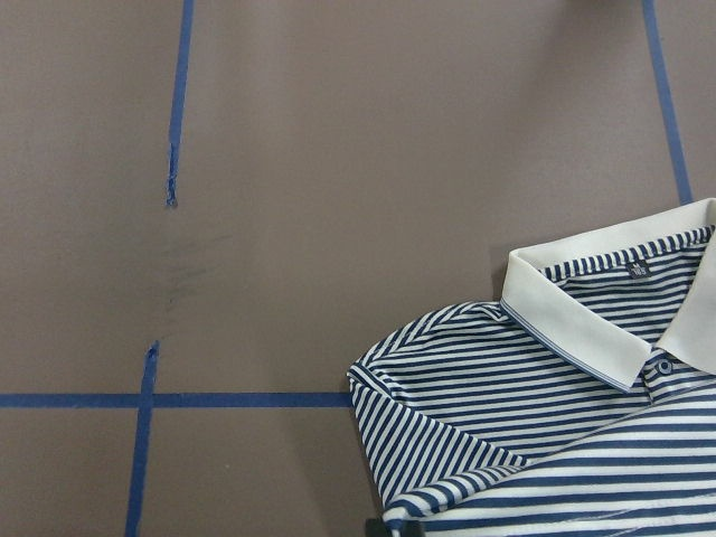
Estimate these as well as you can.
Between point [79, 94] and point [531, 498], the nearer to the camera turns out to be point [531, 498].
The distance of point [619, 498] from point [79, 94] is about 48.6 centimeters.
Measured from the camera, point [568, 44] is 43.2 centimeters away.
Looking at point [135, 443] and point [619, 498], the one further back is point [135, 443].
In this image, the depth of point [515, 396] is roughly 35.6 centimeters.
